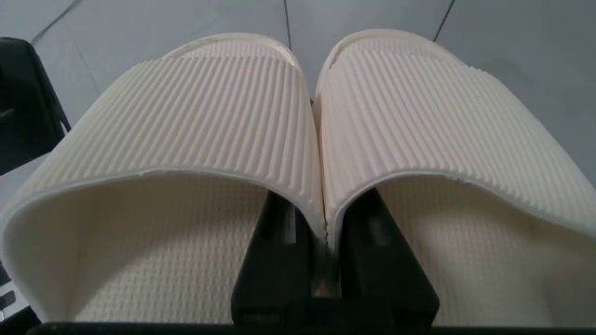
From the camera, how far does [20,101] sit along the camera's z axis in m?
0.357

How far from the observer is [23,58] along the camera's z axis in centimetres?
35.7

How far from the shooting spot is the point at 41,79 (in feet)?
1.206

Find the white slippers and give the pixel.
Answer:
[233,121]
